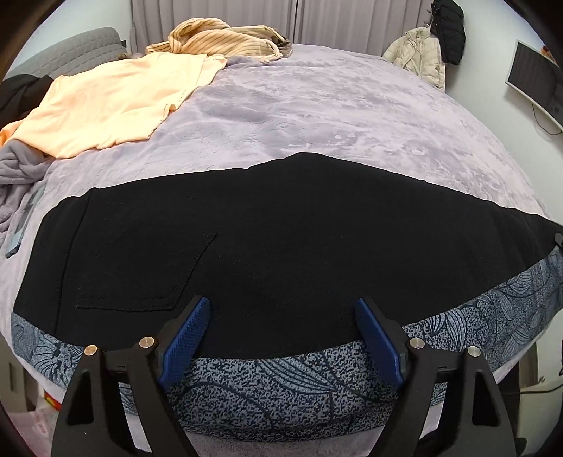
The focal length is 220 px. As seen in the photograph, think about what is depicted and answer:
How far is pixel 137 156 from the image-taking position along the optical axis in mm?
232

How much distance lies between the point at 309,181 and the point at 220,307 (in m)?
0.11

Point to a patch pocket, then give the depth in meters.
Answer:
[141, 274], 0.117 meters

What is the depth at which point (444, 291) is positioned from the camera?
0.11 m

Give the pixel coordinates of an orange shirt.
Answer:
(116, 105)

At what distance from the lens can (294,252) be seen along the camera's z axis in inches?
5.06

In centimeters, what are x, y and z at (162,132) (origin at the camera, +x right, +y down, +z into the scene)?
(-18.2, -16.3, 26.4)

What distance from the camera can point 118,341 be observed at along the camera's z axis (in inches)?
3.51

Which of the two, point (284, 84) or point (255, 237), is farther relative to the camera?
point (284, 84)

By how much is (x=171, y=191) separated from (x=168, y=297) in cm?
9.4

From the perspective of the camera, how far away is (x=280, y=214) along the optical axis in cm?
14.6

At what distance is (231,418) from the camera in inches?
2.68

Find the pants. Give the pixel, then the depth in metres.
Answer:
[282, 246], 0.131 metres

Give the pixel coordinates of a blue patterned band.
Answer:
[282,387]

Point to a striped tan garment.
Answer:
(225,39)

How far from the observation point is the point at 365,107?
33.2cm

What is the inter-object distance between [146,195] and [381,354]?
0.20 m

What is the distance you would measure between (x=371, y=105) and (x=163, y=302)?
44.7 cm

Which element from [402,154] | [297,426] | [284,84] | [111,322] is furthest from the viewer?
[284,84]

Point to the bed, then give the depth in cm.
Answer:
(334,116), 29.6 cm

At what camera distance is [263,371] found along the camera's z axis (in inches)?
3.33

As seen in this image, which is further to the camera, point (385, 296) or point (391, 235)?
point (391, 235)

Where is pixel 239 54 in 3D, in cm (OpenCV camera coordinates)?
(-15.7, -67.1, 56.4)
